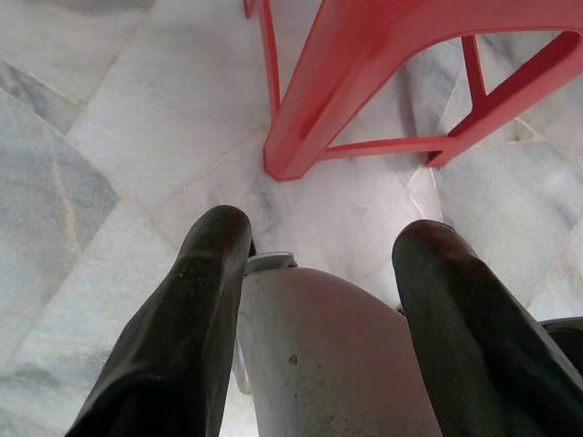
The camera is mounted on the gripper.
Which has the lower depth value, the surface at (256, 113) or the surface at (407, 32)?
A. the surface at (256, 113) B. the surface at (407, 32)
Answer: B. the surface at (407, 32)
Am I right that the surface at (35, 225) is closer to the camera than the surface at (545, 275), or not?
A. No B. Yes
Answer: B. Yes
What depth does the camera see the surface at (31, 101) at?
A. 36.9 inches B. 88.1 inches C. 57.0 inches D. 23.8 inches
Answer: D. 23.8 inches
Depth estimate for the surface at (24, 184), please.
A. 86.1 inches B. 45.0 inches C. 23.5 inches
Answer: C. 23.5 inches
